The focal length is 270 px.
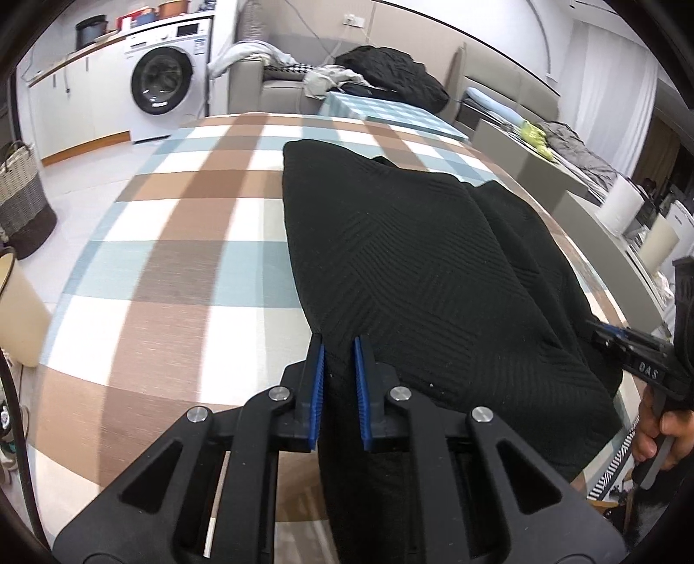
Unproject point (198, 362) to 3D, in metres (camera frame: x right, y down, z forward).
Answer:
(-0.097, 0.061, 0.157)

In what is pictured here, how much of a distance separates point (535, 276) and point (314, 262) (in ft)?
0.743

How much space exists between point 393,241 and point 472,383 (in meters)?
0.127

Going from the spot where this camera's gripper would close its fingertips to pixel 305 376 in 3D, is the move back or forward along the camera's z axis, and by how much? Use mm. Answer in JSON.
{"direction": "back", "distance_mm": 40}

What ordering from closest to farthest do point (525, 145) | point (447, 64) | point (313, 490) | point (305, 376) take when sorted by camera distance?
point (305, 376) < point (313, 490) < point (525, 145) < point (447, 64)

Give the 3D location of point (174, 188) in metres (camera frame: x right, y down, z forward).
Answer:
(-0.216, -0.112, 0.287)

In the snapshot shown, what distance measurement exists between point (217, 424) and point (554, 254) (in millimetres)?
385

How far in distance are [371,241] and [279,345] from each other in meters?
0.106

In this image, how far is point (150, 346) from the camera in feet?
0.505

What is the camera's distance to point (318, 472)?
0.409 ft

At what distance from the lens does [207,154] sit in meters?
0.362

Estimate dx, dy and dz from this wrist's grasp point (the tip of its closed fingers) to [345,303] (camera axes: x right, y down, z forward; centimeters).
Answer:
(0.3, -1.7, 3.4)

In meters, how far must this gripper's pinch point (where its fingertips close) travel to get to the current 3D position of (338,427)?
0.042

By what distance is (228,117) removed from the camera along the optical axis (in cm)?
50.3

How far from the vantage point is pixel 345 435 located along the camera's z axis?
0.355 ft

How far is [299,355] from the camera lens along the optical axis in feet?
0.582

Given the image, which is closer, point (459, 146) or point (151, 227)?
point (151, 227)

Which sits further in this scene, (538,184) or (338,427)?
(538,184)

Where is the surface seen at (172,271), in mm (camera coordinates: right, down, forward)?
(-148, -2, 203)

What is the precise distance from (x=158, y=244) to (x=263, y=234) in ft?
0.359

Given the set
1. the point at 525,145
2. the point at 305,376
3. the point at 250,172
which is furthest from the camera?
the point at 525,145

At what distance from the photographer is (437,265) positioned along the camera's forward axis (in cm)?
20.9

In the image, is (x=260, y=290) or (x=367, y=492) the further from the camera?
(x=260, y=290)

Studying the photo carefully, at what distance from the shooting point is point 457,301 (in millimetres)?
188

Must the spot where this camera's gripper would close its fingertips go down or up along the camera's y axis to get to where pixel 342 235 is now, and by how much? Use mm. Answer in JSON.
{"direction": "up", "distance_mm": 64}

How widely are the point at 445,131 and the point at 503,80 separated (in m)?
2.236

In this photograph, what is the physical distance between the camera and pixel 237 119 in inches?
19.44
